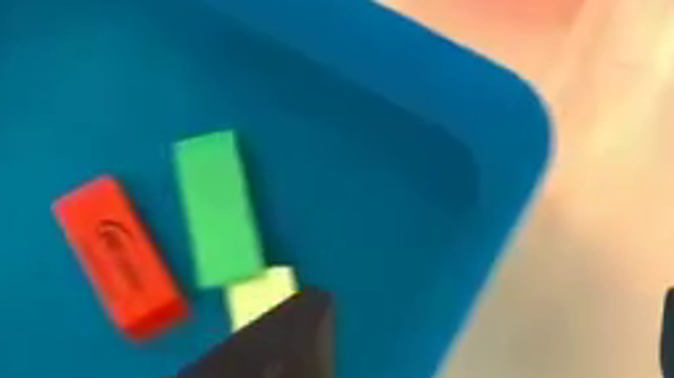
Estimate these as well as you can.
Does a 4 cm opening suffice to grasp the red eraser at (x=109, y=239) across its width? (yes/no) Yes.
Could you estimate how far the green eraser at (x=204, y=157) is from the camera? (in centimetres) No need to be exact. Approximately 27 cm.
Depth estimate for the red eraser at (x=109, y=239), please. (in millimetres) Approximately 266 mm.
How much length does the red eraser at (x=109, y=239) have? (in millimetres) Approximately 50 mm.
